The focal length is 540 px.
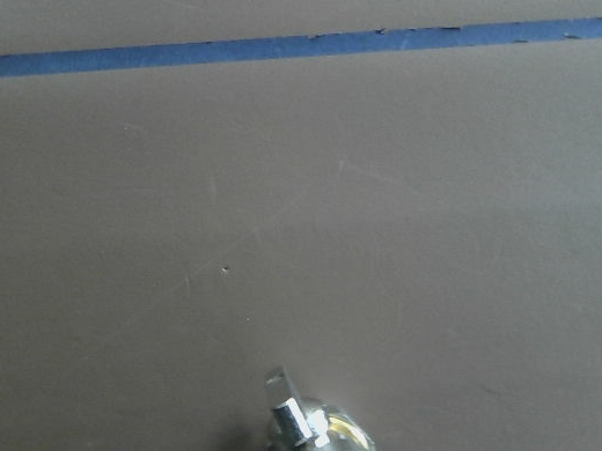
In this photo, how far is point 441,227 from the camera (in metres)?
0.241

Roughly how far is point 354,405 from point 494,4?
0.638 ft

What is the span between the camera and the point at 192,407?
9.04 inches

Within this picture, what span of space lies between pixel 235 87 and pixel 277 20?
3.7 cm

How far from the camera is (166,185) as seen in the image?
0.237m

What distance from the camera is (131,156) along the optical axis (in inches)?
9.35

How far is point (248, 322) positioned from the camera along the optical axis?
0.234m

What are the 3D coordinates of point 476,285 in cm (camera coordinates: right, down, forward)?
(7.8, 2.7, 24.0)

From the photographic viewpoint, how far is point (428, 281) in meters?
0.239

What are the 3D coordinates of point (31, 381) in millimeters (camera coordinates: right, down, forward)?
(-114, 66, 227)

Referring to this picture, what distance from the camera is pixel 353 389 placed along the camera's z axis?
0.233 metres

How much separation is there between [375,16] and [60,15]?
0.142 m

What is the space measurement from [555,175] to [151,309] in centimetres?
19.1

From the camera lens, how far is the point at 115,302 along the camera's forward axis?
232 millimetres

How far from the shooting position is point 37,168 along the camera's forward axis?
0.235 m

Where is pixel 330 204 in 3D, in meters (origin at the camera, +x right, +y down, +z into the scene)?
(0.013, -0.010, 0.240)

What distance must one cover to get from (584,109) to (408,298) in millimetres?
121

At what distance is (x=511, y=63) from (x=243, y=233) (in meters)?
0.146
